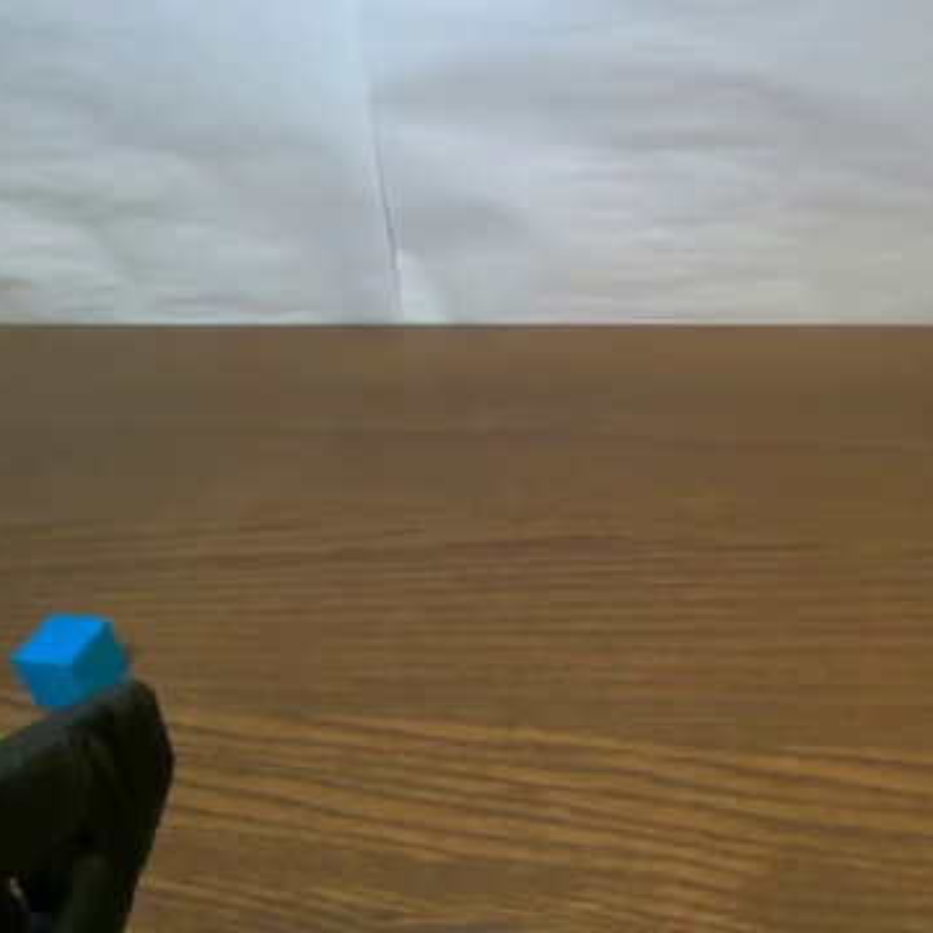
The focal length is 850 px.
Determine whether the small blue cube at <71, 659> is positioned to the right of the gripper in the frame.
no
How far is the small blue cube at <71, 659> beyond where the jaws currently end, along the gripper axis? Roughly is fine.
Something like 18cm.
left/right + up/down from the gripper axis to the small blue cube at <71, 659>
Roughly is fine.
It's 20cm left and 15cm down in the gripper's frame.
